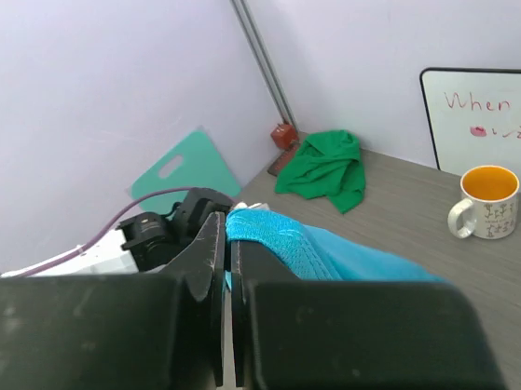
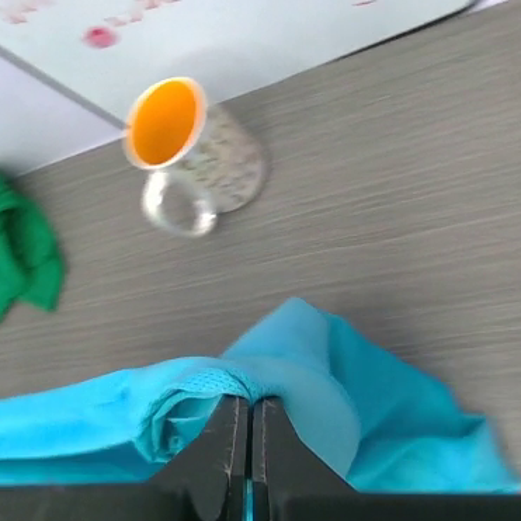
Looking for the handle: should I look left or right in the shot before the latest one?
Right.

